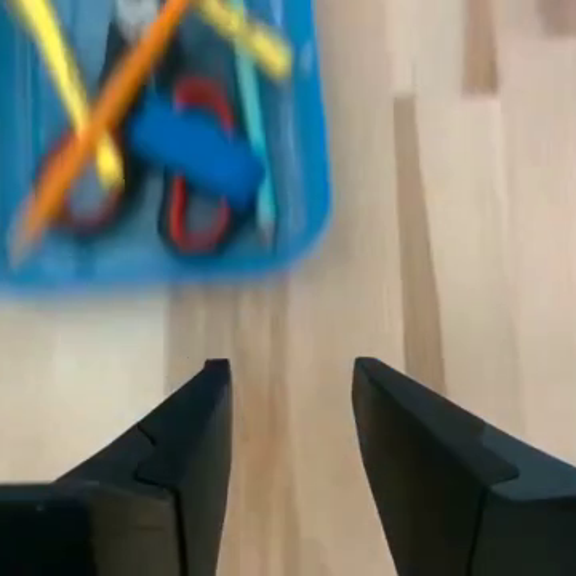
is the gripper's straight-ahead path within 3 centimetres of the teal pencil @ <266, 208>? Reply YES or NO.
YES.
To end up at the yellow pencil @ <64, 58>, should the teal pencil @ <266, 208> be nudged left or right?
Left.
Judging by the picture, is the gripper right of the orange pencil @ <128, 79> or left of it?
Right.
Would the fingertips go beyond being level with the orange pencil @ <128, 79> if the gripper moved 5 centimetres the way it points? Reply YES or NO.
NO.
